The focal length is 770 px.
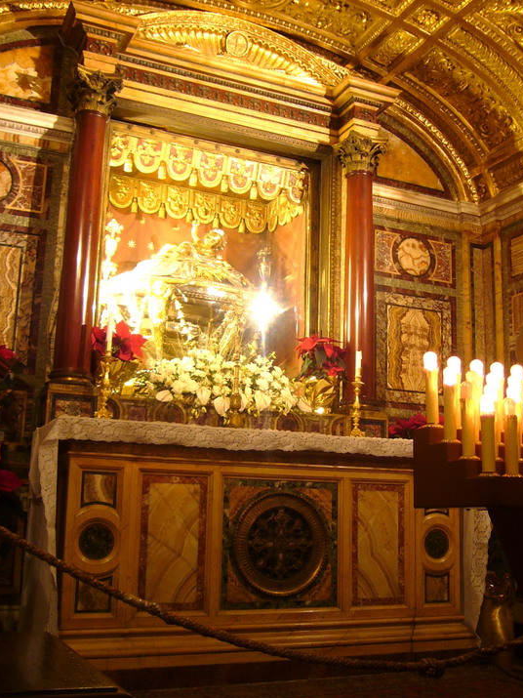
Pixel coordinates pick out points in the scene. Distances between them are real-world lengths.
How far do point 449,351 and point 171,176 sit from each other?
131 inches

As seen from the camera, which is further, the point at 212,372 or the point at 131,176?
the point at 131,176

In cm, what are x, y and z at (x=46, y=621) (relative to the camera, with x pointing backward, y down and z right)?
(-442, 156, -123)

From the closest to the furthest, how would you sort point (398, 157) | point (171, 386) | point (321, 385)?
point (171, 386), point (321, 385), point (398, 157)

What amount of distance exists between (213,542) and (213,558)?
95mm

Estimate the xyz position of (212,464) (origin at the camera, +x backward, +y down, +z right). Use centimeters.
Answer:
(-466, 70, -30)

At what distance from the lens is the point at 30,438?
20.2 ft

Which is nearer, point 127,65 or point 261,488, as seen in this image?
point 261,488

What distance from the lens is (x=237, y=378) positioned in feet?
18.2

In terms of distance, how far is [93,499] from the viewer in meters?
4.36

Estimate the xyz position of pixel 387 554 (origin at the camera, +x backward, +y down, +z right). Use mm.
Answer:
(-5041, 1358, 837)

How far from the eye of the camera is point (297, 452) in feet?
16.1

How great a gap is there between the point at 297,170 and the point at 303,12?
1.47 meters

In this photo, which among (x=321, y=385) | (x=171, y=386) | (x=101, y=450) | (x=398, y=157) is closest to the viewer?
(x=101, y=450)

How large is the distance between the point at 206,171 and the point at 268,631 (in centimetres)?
444

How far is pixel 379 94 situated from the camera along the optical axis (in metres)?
7.45

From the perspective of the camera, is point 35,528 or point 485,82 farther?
point 485,82

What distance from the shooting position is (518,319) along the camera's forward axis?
25.8 ft

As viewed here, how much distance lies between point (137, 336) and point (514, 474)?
3908 millimetres

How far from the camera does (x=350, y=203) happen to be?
724 centimetres

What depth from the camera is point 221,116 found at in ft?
23.3

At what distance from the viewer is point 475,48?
7.54m

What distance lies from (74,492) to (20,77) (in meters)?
4.22
